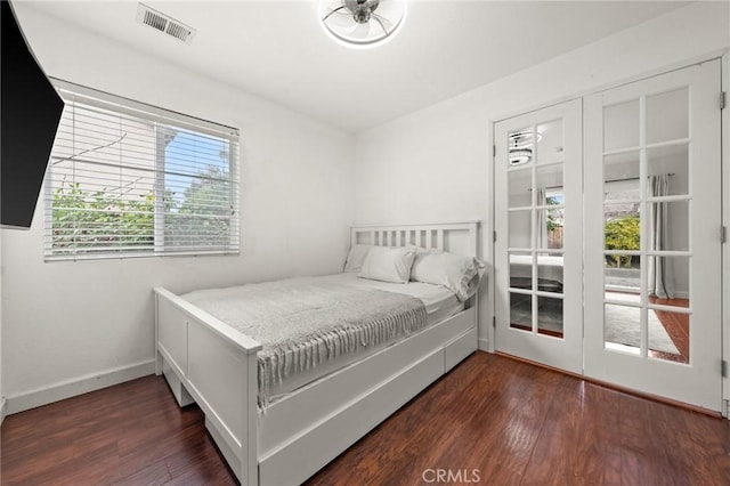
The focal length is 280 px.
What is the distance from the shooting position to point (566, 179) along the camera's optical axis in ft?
6.99

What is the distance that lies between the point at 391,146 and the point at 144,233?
8.30ft

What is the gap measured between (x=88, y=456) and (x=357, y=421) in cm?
125

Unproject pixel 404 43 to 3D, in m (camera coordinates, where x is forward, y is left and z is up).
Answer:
(1.97, -0.28, 1.40)

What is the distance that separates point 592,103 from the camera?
6.62ft

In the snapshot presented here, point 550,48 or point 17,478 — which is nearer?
point 17,478

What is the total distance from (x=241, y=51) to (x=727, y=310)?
3488 millimetres

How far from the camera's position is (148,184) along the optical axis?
2.12m

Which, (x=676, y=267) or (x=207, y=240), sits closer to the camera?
(x=676, y=267)

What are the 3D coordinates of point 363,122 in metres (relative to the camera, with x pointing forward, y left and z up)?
(3.34, 0.02, 1.43)

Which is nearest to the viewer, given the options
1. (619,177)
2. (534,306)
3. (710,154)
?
(710,154)

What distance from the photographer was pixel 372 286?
2.34 meters

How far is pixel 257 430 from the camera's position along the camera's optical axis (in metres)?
1.00

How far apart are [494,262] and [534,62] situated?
64.5 inches

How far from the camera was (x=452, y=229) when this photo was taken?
275 centimetres

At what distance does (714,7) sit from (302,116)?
3060mm

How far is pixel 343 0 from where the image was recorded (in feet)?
4.97

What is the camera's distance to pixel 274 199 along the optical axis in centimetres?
284

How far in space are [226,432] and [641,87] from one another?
3042 mm

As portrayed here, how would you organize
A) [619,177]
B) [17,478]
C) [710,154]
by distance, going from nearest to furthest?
[17,478] < [710,154] < [619,177]

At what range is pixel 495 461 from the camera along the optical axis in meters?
1.28

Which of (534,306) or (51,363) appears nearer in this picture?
(51,363)

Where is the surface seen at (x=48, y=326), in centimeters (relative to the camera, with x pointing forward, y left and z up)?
(174, 197, -52)
